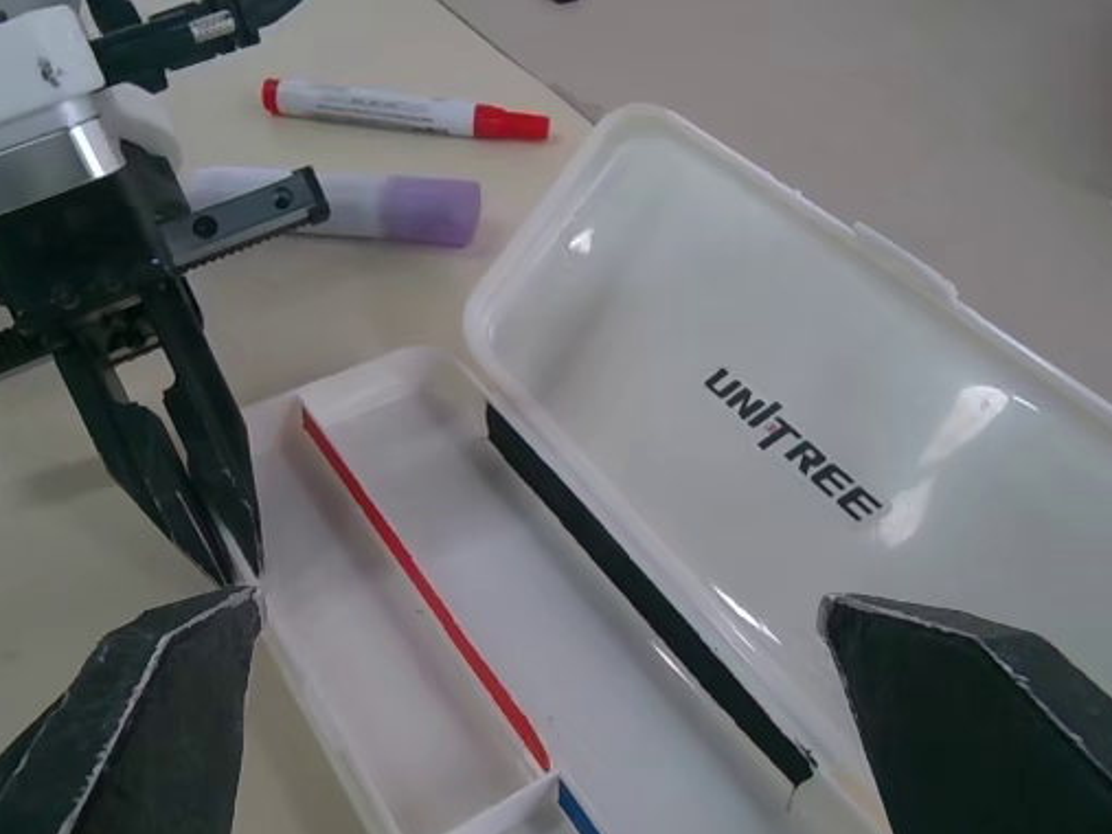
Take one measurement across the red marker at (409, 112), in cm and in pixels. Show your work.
Physical size ≈ 12.6 cm
Endpoints: (265, 95), (550, 129)
Size in the image = √((550 − 265)² + (129 − 95)²) = 287 px
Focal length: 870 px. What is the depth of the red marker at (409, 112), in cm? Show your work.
Depth = focal length × physical size ÷ size in the image = 870 × 12.6 ÷ 287 = 38.2 cm
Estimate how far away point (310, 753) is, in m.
0.200
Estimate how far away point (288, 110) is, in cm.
38.0
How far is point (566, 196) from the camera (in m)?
0.250
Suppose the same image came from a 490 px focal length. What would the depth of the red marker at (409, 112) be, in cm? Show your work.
Depth = focal length × physical size ÷ size in the image = 490 × 12.6 ÷ 287 = 21.5 cm
